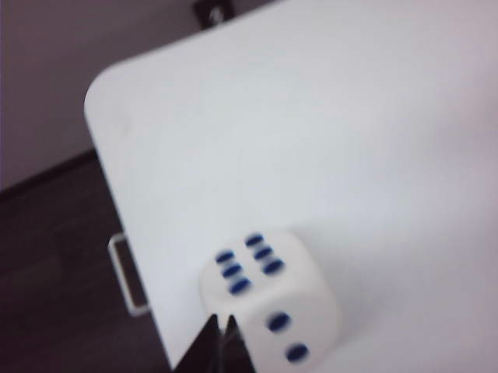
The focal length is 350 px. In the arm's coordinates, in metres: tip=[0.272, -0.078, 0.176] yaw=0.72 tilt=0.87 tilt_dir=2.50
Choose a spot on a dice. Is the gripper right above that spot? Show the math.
Dice: at (268, 299)
Where the gripper would land: (288, 321)
Offset right in the image ≈ -0.010 m
Offset up in the image ≈ 0.011 m
Image right, in the arm's axes = (cos(yaw), sin(yaw)) = (cos(0.72), sin(0.72)) = (0.752, 0.659)
Image up, in the arm's axes = (-sin(yaw), cos(yaw)) = (-0.659, 0.752)
Move = offset right × image right + offset up × image up = -0.010 × (0.752, 0.659) + 0.011 × (-0.659, 0.752) = (-0.015, 0.002) m
Target = tip + move = (0.272, -0.078) + (-0.015, 0.002) = (0.257, -0.076) m
Length of the move = √((-0.015)² + 0.002²) = 0.015 m
Lined up (within 0.02 m)? 0.015 < 0.02, so yes
